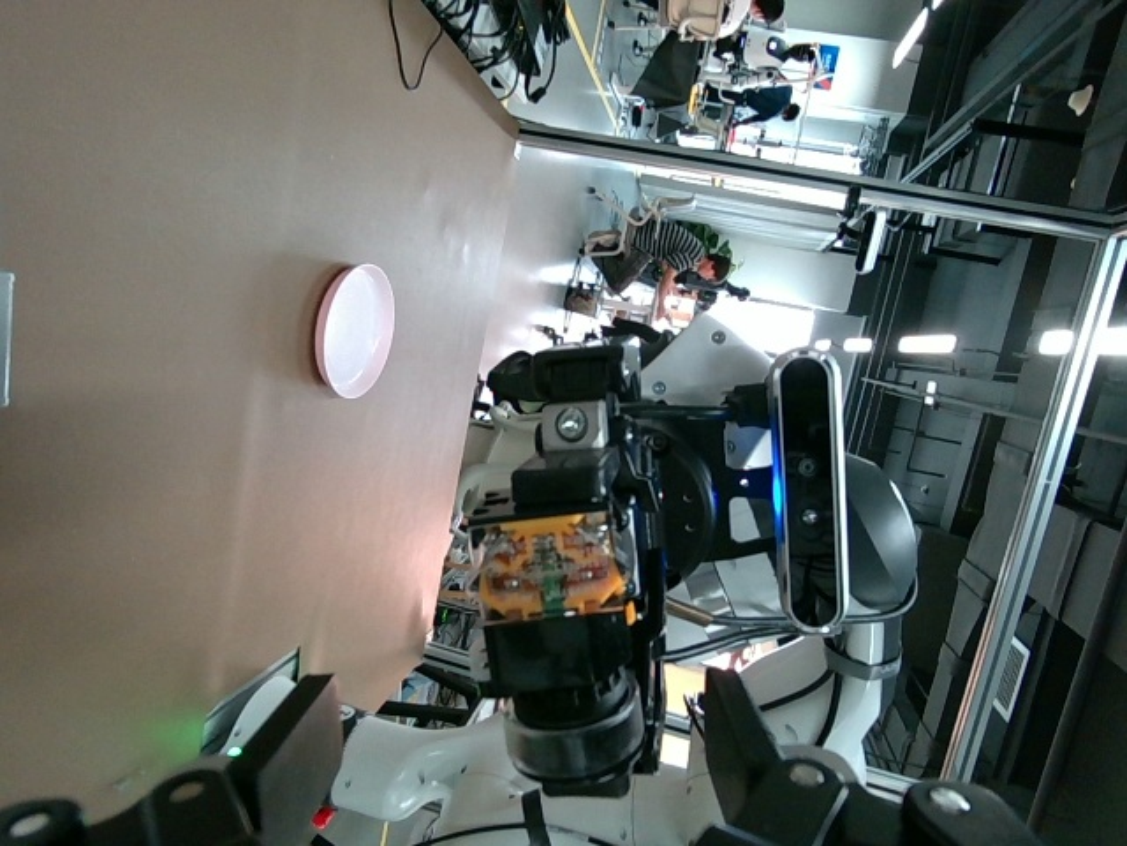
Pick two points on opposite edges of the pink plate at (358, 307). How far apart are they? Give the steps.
Physical size ≈ 18.6 cm
Edge pixels: (354, 267), (354, 397)
Apparent size = 397 − 267 = 130 px
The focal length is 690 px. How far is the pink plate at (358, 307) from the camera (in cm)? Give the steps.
Depth = focal length × physical size / apparent size = 690 × 18.6 / 130 = 98.7 cm
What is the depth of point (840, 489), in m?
0.276
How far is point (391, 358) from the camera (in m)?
1.112
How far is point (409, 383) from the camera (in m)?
1.206
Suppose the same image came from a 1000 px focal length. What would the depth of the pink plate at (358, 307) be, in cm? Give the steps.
Depth = focal length × physical size / apparent size = 1000 × 18.6 / 130 = 143.1 cm
